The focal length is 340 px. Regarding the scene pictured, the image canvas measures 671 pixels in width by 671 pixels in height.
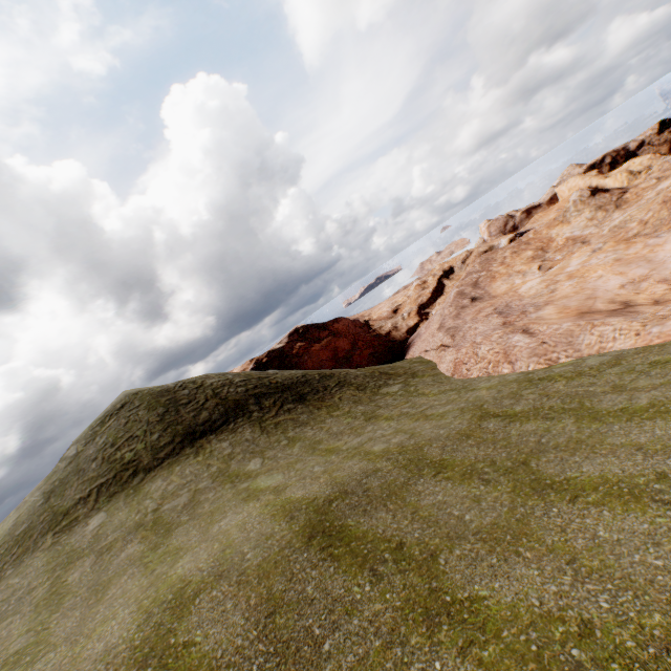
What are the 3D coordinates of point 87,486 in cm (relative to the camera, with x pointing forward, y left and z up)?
(1641, 1213, -741)

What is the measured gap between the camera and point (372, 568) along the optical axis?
5.61 m

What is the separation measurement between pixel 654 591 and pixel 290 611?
15.1 feet

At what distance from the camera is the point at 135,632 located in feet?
19.2

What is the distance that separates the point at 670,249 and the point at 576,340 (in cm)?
911

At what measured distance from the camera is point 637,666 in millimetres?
3029

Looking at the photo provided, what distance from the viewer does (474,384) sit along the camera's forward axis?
1552 centimetres

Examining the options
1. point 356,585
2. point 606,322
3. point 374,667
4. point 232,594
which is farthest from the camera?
point 606,322

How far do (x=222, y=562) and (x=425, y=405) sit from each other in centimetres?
1026

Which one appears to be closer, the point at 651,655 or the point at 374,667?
the point at 651,655

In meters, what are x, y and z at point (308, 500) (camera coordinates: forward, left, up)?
(8.59, 0.68, -4.23)

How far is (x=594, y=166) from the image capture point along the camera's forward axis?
214 ft

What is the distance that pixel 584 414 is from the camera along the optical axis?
8359mm

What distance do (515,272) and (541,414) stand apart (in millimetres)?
26067

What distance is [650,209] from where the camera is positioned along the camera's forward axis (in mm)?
22531

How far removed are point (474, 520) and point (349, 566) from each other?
2.36 metres

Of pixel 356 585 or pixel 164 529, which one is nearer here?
pixel 356 585

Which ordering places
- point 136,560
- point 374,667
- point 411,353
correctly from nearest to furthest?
1. point 374,667
2. point 136,560
3. point 411,353

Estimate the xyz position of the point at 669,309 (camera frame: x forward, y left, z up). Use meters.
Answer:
(11.60, -11.55, 0.89)

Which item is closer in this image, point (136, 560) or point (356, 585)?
point (356, 585)

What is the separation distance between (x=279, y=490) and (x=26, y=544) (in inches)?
519

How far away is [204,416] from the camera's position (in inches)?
755

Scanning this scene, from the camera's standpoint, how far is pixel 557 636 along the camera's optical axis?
358 centimetres
